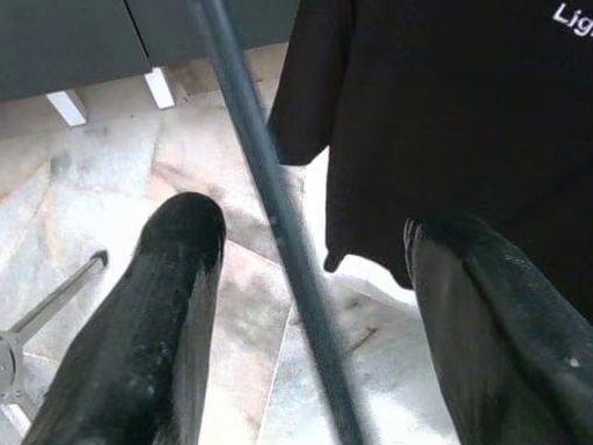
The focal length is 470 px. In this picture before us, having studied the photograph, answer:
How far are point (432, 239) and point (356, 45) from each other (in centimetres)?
23.1

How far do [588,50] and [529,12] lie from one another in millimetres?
32

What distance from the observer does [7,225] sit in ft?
2.990

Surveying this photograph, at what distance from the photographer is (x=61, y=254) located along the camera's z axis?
885mm

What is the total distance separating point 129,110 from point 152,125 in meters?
0.071

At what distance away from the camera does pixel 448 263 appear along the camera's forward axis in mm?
81

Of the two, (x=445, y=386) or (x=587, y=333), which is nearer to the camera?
(x=587, y=333)

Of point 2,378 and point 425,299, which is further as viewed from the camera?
point 2,378

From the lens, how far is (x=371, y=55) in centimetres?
28.4

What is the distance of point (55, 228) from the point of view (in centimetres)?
90.6

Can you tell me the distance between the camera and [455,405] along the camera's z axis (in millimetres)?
82

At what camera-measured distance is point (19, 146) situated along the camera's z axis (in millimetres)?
985

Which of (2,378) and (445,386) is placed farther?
(2,378)

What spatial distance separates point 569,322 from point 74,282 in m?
0.792

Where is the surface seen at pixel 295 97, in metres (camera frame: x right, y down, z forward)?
(-0.001, -0.097, 0.361)

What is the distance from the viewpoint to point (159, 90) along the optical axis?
3.104 feet

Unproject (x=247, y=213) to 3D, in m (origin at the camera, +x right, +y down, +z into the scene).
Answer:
(-0.096, -0.017, 0.909)
